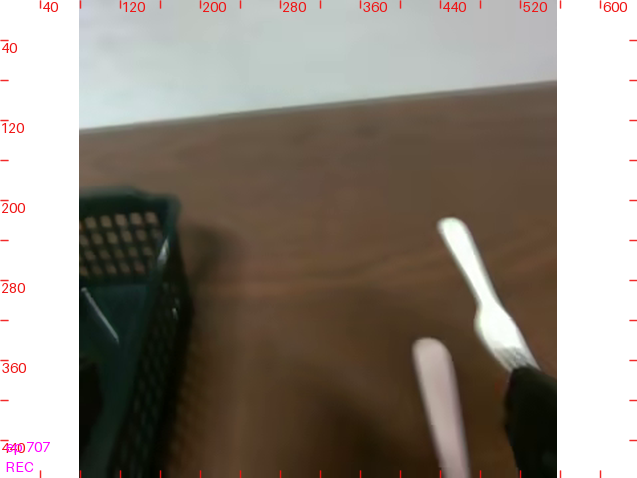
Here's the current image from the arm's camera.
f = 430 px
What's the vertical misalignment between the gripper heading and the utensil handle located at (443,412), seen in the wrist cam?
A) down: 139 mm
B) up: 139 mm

A

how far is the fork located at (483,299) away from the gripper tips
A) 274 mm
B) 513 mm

A

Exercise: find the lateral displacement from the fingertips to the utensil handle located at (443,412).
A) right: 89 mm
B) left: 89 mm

A

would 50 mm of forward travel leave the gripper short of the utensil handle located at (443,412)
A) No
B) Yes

B

